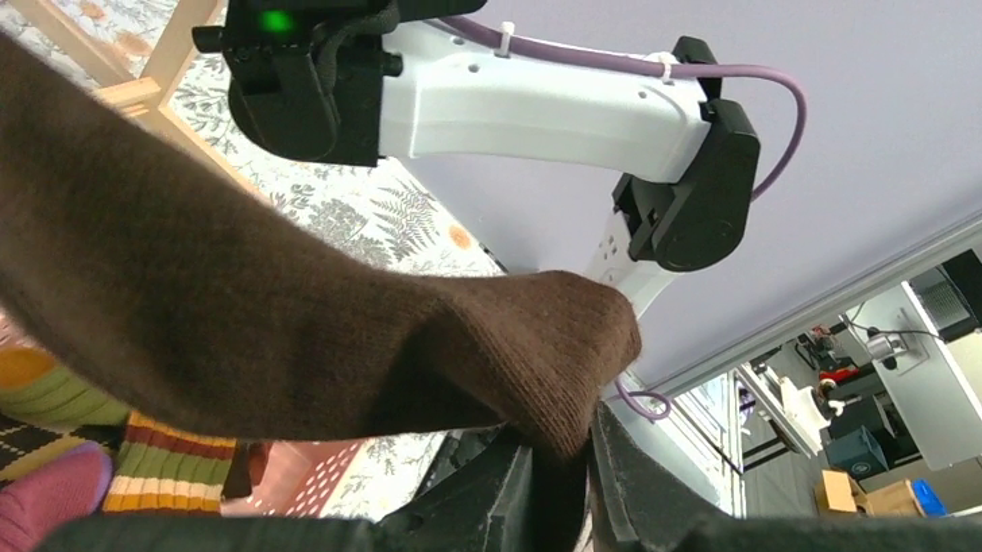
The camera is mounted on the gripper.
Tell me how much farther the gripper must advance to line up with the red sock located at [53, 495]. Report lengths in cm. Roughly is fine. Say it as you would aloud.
four centimetres
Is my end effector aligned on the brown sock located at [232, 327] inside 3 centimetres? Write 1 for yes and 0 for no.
0
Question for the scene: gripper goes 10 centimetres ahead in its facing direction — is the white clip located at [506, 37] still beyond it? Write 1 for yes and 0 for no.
1
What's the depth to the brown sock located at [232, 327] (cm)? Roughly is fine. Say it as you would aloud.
thirteen centimetres
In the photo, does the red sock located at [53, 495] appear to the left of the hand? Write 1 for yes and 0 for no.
1
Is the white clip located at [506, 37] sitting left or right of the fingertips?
left
